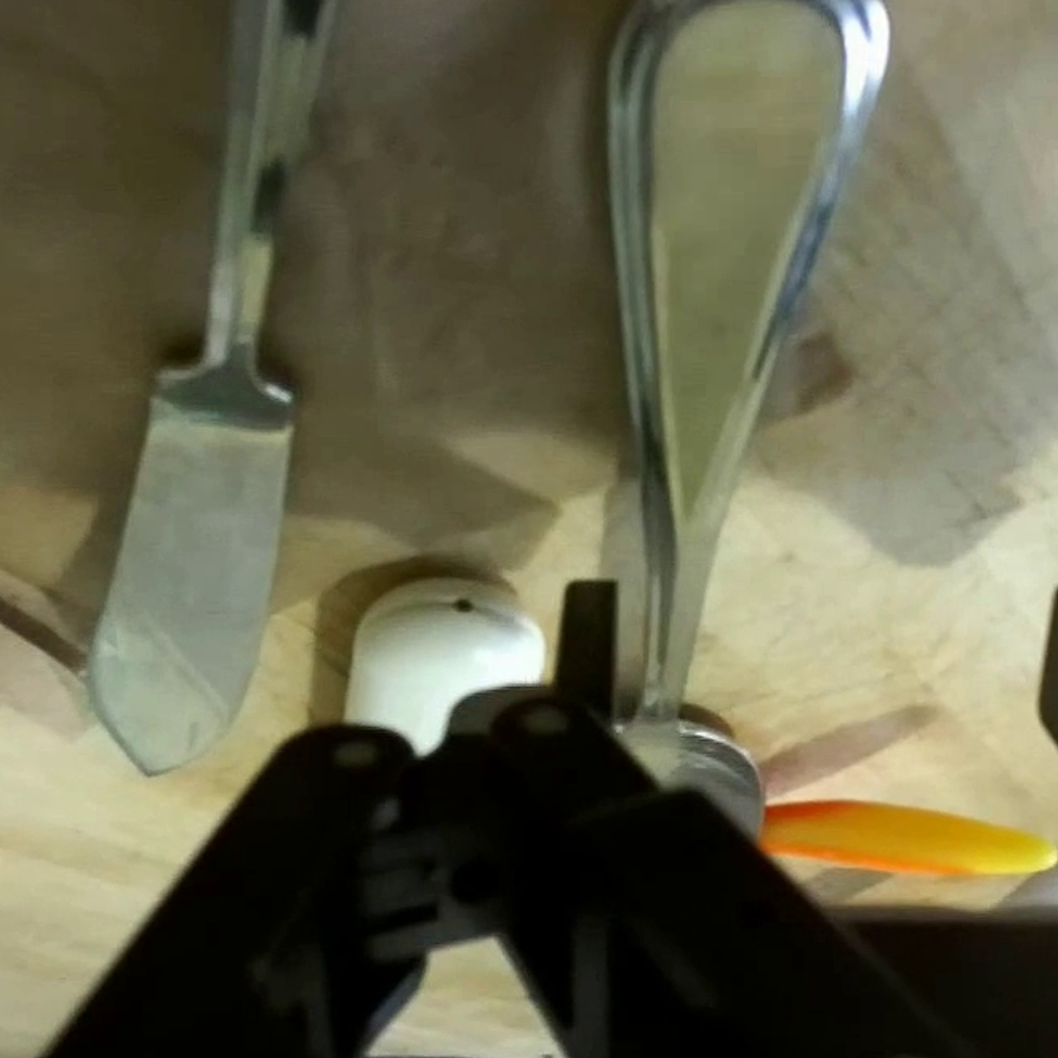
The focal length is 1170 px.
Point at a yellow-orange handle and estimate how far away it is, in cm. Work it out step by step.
Position in the image: (869, 834)
Endpoints: (764, 822), (1056, 859)
Size in pixels = sqrt((1056 - 764)**2 + (859 - 822)**2) = 294 px
Physical size ~ 5.9 cm
Depth = focal length * physical size / size in pixels = 1170 * 5.9 / 294 = 23.5 cm
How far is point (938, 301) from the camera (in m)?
0.14
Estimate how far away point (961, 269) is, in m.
0.13
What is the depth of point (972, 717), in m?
0.23
